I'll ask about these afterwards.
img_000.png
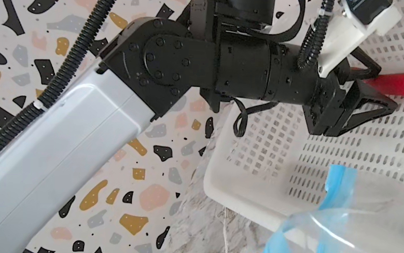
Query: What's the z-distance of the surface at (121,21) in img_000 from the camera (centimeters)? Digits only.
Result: 77.2
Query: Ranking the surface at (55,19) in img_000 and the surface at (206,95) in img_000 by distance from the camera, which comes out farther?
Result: surface at (55,19) in img_000
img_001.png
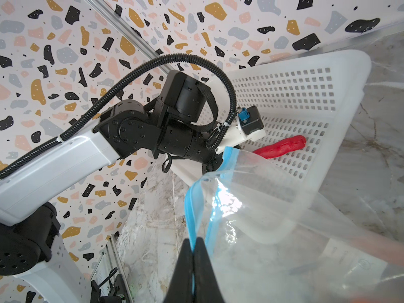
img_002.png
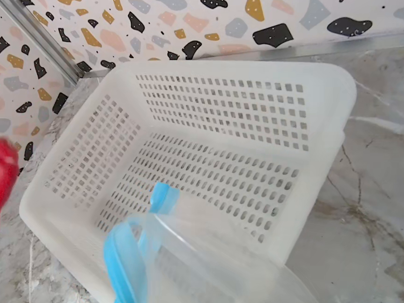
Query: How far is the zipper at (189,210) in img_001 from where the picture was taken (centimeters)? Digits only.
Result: 12.6
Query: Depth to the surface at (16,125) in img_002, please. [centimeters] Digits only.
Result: 69.8
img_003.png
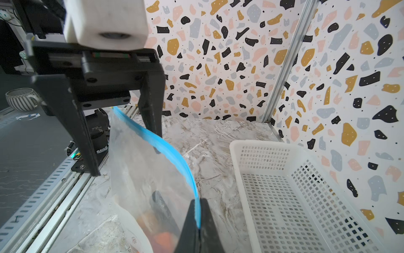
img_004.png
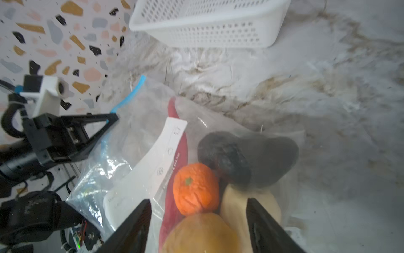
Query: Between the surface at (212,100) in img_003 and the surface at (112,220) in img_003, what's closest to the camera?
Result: surface at (112,220) in img_003
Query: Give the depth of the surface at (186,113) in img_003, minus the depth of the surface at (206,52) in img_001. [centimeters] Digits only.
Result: 21.0
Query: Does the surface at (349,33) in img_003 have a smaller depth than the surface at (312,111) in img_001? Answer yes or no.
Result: no
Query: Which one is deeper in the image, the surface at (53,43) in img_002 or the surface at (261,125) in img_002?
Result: surface at (53,43) in img_002
